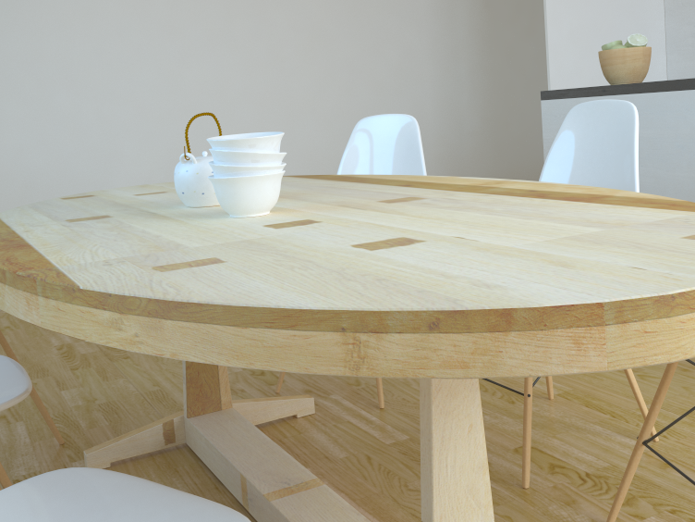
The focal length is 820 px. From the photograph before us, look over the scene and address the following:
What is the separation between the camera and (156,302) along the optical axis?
0.91 m

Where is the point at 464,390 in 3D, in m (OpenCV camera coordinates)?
(0.17, 0.19, 1.23)

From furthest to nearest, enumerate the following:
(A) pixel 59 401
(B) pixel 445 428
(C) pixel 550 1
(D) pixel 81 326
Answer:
(C) pixel 550 1 > (A) pixel 59 401 > (B) pixel 445 428 > (D) pixel 81 326

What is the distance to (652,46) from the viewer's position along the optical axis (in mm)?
4931

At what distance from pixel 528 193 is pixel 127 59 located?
3.74 meters

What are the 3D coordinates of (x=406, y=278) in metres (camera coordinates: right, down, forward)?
(0.07, 0.02, 0.91)

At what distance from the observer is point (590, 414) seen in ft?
7.91

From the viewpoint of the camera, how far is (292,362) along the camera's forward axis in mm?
829

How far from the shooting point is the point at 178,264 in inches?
43.8

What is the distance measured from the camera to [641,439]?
5.63ft

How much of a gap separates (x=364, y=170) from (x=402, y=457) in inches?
45.1

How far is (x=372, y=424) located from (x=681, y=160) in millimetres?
1447

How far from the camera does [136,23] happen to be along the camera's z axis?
15.7 ft

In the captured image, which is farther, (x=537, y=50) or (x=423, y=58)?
(x=537, y=50)

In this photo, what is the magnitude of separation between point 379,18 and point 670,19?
6.23ft

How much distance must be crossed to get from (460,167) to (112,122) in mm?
2536

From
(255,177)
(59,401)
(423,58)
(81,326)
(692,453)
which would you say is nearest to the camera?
(81,326)

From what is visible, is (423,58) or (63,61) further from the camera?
(423,58)

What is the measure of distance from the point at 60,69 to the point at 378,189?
331cm

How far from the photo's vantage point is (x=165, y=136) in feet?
16.3

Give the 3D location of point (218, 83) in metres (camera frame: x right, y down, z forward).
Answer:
(-0.81, -1.11, 5.07)

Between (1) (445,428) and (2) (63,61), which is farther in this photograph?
(2) (63,61)

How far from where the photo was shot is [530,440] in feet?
6.60
